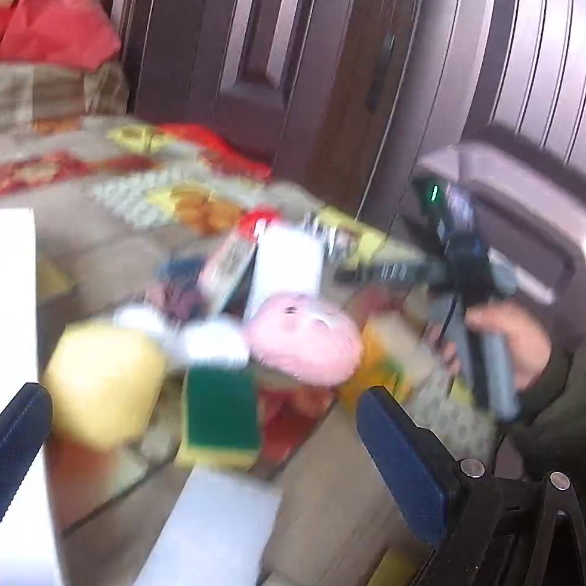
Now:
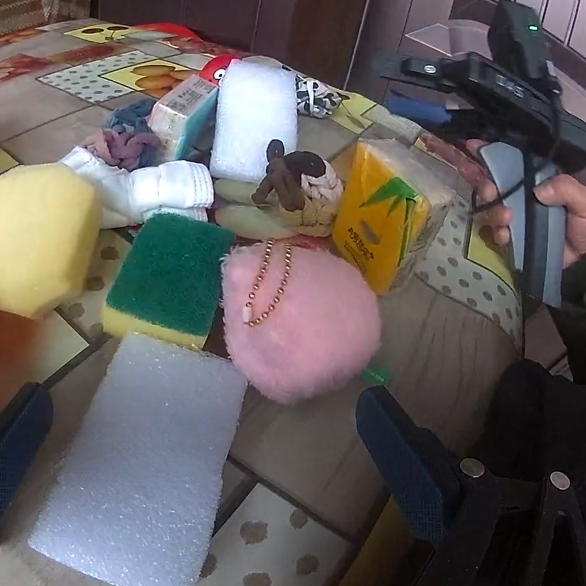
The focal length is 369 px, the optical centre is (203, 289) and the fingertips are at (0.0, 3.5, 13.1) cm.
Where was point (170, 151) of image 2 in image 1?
[214, 306]
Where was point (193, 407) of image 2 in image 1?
[243, 514]
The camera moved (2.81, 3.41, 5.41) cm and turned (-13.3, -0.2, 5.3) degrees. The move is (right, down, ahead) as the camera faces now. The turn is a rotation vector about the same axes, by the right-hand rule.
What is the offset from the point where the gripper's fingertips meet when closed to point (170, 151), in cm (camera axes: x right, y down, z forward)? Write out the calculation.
In image 1: (214, 306)
Lens distortion: too large to triangulate
Depth by eye ≈ 21.4 cm
Right of the camera ≈ -2.0 cm
Down from the camera ≈ -8.5 cm
Offset = (right, down, depth) − fingertips = (-2.0, -8.5, 21.4) − (0.0, 3.5, 13.1) = (-2.0, -12.0, 8.3) cm
Is that point where the fingertips would close? no
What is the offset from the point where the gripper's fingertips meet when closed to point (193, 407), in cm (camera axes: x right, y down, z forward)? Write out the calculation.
In image 1: (243, 514)
Lens distortion: too large to triangulate
Depth by eye ≈ 11.9 cm
Right of the camera ≈ -0.3 cm
Down from the camera ≈ 4.0 cm
Offset = (right, down, depth) − fingertips = (-0.3, 4.0, 11.9) − (0.0, 3.5, 13.1) = (-0.3, 0.5, -1.2) cm
Is that point where the fingertips would close? yes
